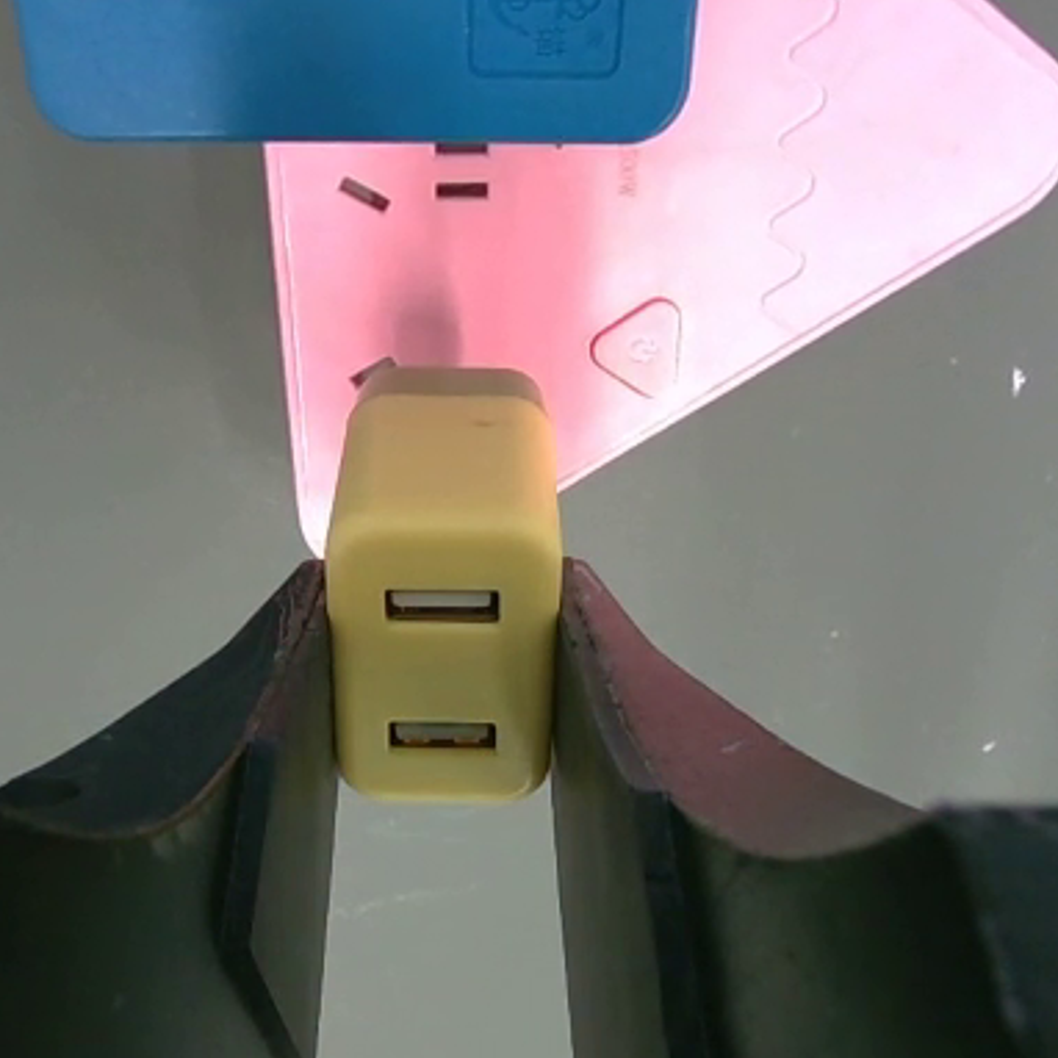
### False or true: from the camera, it is false that the pink power strip is left of the yellow plug?
true

### Picture this frame reflected across its vertical center line. On which side of the yellow plug, left or right, does the pink power strip land?
left

